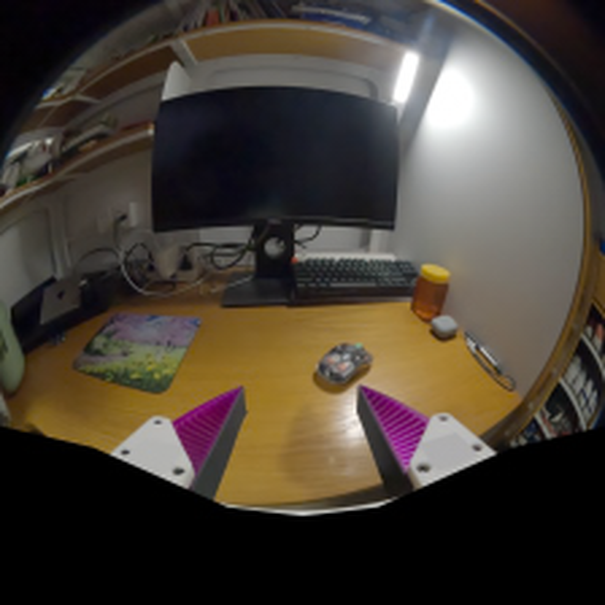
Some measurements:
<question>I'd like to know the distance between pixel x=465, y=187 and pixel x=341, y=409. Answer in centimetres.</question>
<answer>52.7</answer>
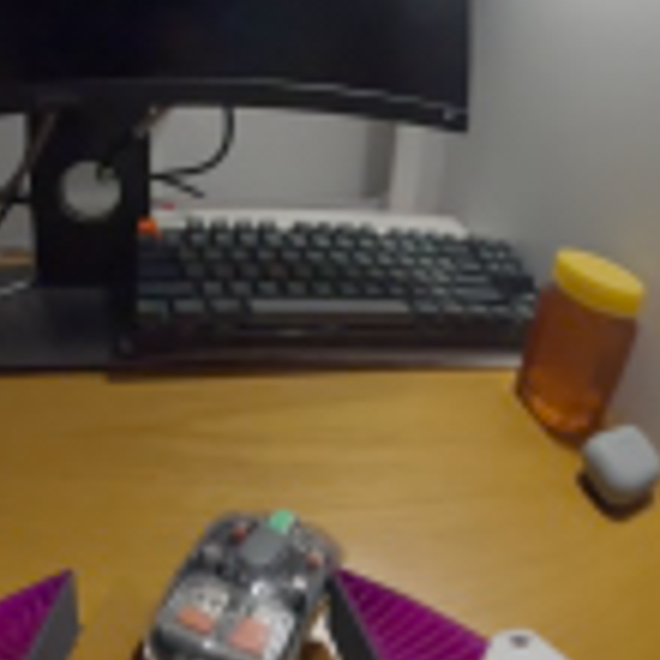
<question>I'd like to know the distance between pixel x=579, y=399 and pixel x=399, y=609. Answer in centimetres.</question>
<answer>27.3</answer>
